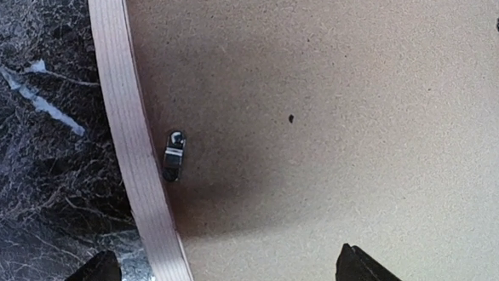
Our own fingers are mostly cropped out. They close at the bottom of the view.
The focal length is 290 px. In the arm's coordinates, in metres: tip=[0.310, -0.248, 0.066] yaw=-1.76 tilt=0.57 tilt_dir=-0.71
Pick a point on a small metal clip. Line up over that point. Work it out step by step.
Small metal clip: pixel (174, 152)
Where the gripper would land: (199, 229)
Offset right in the image ≈ -0.013 m
Offset up in the image ≈ 0.039 m
Image right, in the arm's axes = (cos(yaw), sin(yaw)) = (cos(-1.76), sin(-1.76)) = (-0.188, -0.982)
Image up, in the arm's axes = (-sin(yaw), cos(yaw)) = (0.982, -0.188)
Move = offset right * image right + offset up * image up = -0.013 * (-0.188, -0.982) + 0.039 * (0.982, -0.188) = (0.041, 0.005) m
Target = tip + move = (0.310, -0.248) + (0.041, 0.005) = (0.351, -0.243) m
Length of the move = sqrt(0.041^2 + 0.005^2) = 0.041 m
Lined up to begin with (within 0.02 m)? 0.041 >= 0.02, so no
